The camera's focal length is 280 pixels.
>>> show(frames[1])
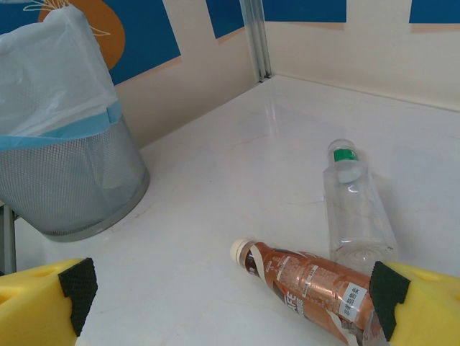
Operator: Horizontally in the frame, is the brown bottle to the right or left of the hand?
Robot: right
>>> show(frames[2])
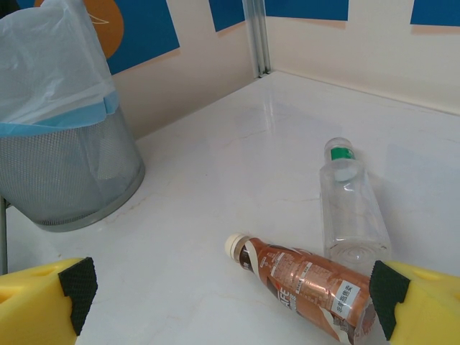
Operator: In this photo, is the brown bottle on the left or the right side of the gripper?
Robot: right
